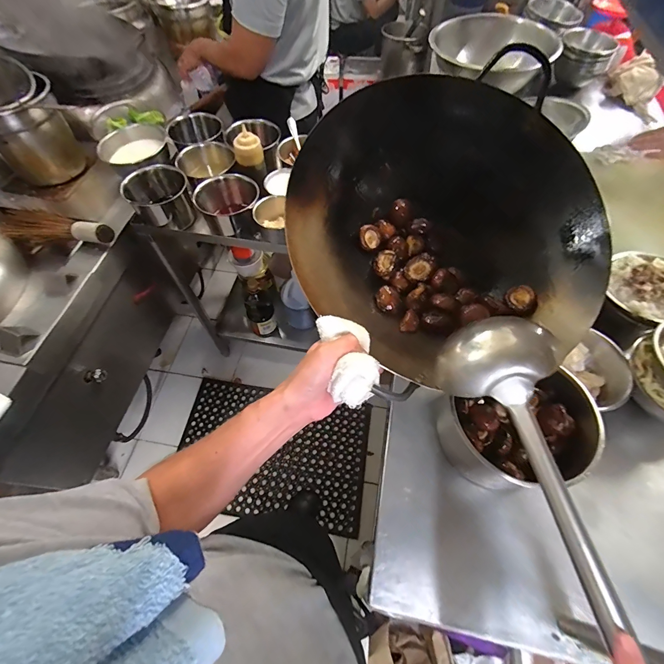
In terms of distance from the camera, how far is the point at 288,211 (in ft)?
1.408

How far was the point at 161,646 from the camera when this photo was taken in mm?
174

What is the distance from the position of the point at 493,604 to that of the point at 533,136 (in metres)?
0.665

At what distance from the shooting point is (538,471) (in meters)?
0.331

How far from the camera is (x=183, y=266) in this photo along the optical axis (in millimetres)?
1200

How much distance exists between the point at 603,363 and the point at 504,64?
35.34 inches

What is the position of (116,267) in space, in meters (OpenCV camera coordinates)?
(-0.564, -0.169, 0.885)

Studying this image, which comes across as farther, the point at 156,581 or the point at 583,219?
the point at 583,219

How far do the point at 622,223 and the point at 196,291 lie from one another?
5.404 ft

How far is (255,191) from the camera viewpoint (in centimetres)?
87.4

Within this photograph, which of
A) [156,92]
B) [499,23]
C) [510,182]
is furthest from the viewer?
[156,92]

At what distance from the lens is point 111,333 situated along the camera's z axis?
0.926m

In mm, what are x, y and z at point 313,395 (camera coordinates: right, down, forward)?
(-20, 68, 363)

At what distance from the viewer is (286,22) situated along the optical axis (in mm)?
871

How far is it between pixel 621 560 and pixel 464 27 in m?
1.356

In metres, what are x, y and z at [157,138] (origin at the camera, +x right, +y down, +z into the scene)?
(-0.515, -0.570, 0.999)

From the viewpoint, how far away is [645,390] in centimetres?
52.9

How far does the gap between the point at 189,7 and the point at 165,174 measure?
874mm

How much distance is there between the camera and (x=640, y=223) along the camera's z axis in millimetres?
753

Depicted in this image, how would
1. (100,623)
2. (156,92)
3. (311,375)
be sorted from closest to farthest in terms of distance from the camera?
(100,623)
(311,375)
(156,92)

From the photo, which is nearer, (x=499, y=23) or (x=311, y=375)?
(x=311, y=375)

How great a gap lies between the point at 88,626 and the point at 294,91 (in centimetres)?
126.3

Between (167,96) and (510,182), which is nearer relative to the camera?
(510,182)
